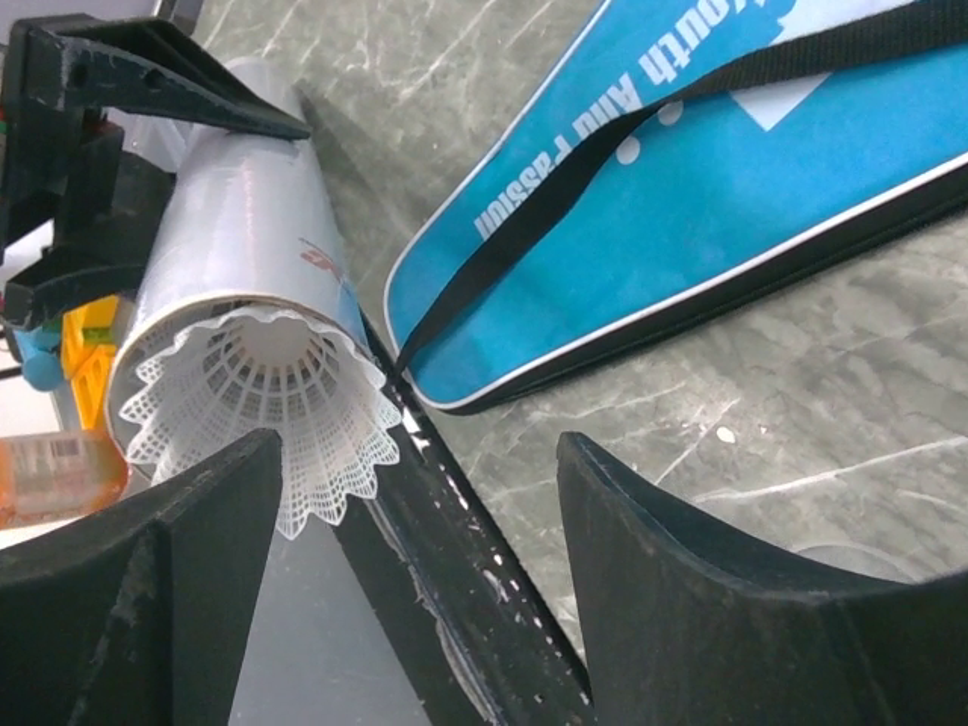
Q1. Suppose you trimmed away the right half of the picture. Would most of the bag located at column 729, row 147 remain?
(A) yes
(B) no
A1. (B)

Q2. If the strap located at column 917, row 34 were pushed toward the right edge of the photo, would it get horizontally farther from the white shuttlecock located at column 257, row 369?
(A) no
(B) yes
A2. (B)

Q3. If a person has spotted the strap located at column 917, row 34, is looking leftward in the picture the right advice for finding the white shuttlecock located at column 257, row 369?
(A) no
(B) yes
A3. (B)

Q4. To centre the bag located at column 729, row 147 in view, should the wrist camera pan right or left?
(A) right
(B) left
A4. (A)

